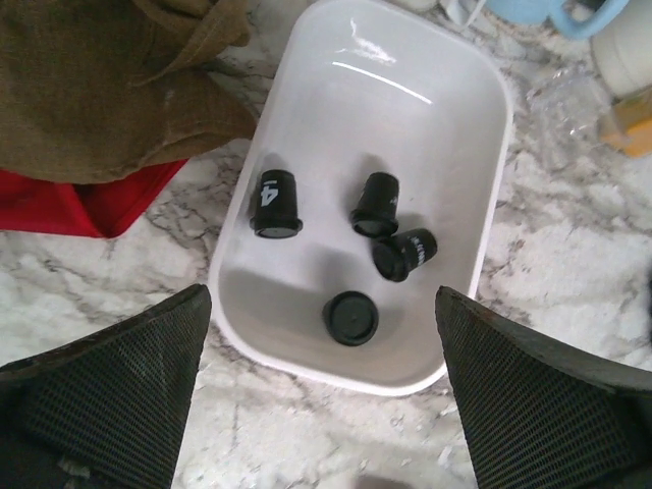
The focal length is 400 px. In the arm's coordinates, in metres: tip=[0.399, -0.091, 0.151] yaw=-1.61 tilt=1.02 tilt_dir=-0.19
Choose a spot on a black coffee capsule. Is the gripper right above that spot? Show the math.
Black coffee capsule: at (275, 221)
Where the gripper would land: (269, 294)
Gap right in the picture ~ 0.000 m
Gap up in the picture ~ 0.048 m
Picture right, in the arm's axes = (cos(yaw), sin(yaw)) = (cos(-1.61), sin(-1.61)) = (-0.039, -0.999)
Picture up, in the arm's axes = (-sin(yaw), cos(yaw)) = (0.999, -0.039)
Move = gap right * picture right + gap up * picture up = 0.000 * (-0.039, -0.999) + 0.048 * (0.999, -0.039) = (0.048, -0.002) m
Target = tip + move = (0.399, -0.091) + (0.048, -0.002) = (0.447, -0.093) m
Length of the move = sqrt(0.048**2 + (-0.002)**2) = 0.048 m
Lined up (within 0.02 m)? 0.048 >= 0.02, so no
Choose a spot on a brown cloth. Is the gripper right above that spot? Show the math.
Brown cloth: at (107, 97)
Where the gripper would land: (269, 294)
Gap right in the picture ~ -0.110 m
Gap up in the picture ~ 0.129 m
Picture right, in the arm's axes = (cos(yaw), sin(yaw)) = (cos(-1.61), sin(-1.61)) = (-0.039, -0.999)
Picture up, in the arm's axes = (-sin(yaw), cos(yaw)) = (0.999, -0.039)
Move = gap right * picture right + gap up * picture up = -0.110 * (-0.039, -0.999) + 0.129 * (0.999, -0.039) = (0.133, 0.105) m
Target = tip + move = (0.399, -0.091) + (0.133, 0.105) = (0.532, 0.014) m
Length of the move = sqrt(0.133**2 + 0.105**2) = 0.169 m
Lined up (within 0.02 m)? 0.169 >= 0.02, so no
